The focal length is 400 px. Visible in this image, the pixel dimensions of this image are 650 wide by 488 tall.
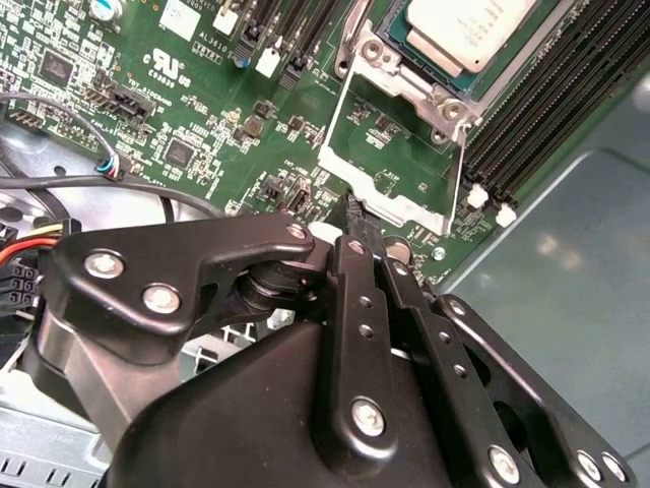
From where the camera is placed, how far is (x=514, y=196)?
0.694 feet

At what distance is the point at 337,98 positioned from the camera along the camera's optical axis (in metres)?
0.181

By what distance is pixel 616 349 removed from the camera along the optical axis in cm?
23.4

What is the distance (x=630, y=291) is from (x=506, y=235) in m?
0.064

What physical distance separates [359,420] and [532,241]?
17.2 centimetres

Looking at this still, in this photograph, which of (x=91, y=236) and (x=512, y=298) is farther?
(x=512, y=298)

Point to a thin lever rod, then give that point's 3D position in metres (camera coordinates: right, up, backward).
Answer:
(460, 170), at (0.067, 0.034, -0.195)

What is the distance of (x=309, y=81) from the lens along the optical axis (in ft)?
0.580

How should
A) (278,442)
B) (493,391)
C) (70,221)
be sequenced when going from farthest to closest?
(70,221), (493,391), (278,442)

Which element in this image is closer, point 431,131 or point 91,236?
point 91,236

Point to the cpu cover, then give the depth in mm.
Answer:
[358, 177], 200 mm

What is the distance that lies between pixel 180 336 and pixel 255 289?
0.046 m

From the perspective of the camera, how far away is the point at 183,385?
2.55 inches

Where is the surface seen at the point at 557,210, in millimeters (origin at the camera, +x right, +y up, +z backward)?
(115, 15, -196)

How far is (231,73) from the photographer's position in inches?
6.81

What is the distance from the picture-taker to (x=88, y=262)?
7.0 cm

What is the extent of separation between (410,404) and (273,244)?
51 millimetres

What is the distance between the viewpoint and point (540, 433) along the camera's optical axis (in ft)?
0.302

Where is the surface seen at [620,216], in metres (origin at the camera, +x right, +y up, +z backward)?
(0.125, 0.010, -0.168)
